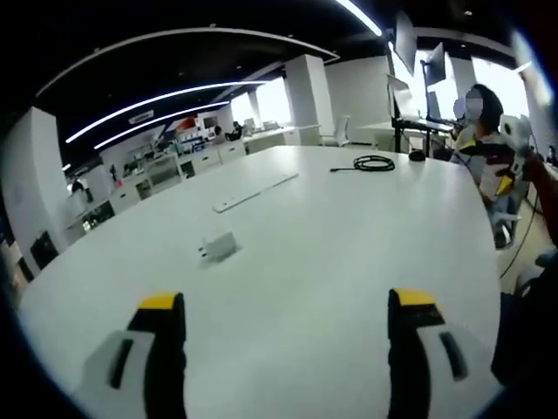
In camera coordinates, the spot at pixel (x=421, y=104) has a depth of 2810 mm.
In camera coordinates, the spot at pixel (x=162, y=266) has a depth of 280 mm.
In camera coordinates, the spot at pixel (x=263, y=116) has a depth of 5990 mm.
In camera coordinates, the spot at pixel (x=354, y=340) has a depth of 135 mm.
